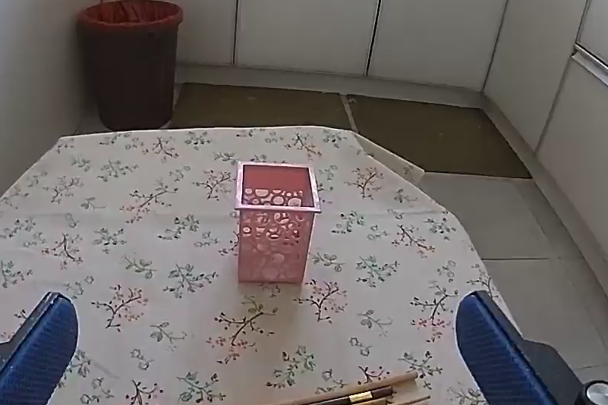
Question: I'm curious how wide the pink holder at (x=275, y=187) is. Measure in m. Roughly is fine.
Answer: It's about 0.07 meters across.

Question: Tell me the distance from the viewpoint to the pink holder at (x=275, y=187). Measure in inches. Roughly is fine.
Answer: It's roughly 19 inches from the lens.

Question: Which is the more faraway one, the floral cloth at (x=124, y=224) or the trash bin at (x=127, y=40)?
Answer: The trash bin is more distant.

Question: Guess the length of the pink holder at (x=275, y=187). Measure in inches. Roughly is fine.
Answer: 5 inches or so.

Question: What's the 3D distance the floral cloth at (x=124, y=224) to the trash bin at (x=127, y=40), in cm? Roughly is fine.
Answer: Best guess: 63 centimeters.

